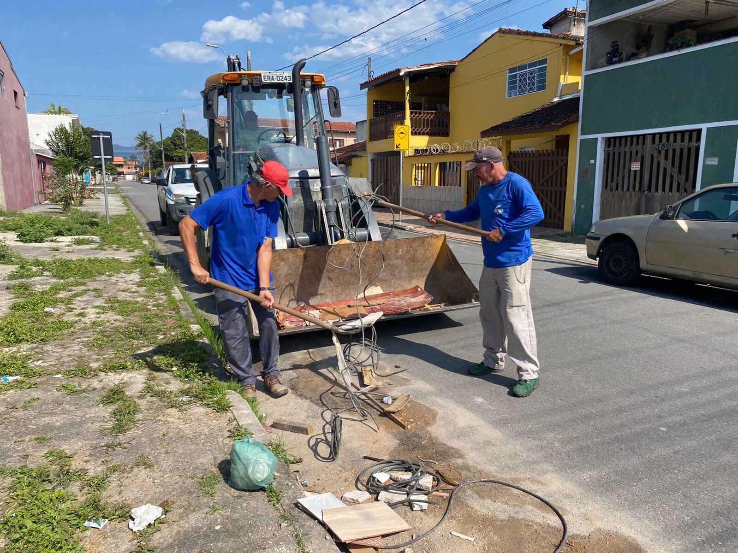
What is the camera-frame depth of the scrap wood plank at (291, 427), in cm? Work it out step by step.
Edge pixels: (270, 424), (312, 431)
Actual size across the line of sight ≈ 31.5 cm
Size in the image = √((312 - 270)² + (431 - 424)²) = 43 px
Focal length ≈ 550 px
Distance = focal length · actual size / size in the image = 550 · 31.5 / 43 = 402.9 cm
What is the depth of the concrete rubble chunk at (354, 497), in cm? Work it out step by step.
Edge pixels: (342, 496), (370, 497)
Actual size across the line of sight ≈ 17.1 cm
Size in the image = √((370 - 342)² + (497 - 496)²) = 28 px
Distance = focal length · actual size / size in the image = 550 · 17.1 / 28 = 335.9 cm
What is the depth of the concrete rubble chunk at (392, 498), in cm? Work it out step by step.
Edge pixels: (377, 495), (406, 498)
Actual size across the line of sight ≈ 17.2 cm
Size in the image = √((406 - 377)² + (498 - 495)²) = 29 px
Distance = focal length · actual size / size in the image = 550 · 17.2 / 29 = 326.2 cm
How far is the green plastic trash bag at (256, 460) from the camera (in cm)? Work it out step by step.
Edge pixels: (249, 436), (249, 490)
Actual size across the line of sight ≈ 30.9 cm
Size in the image = 490 - 436 = 54 px
Distance = focal length · actual size / size in the image = 550 · 30.9 / 54 = 314.7 cm
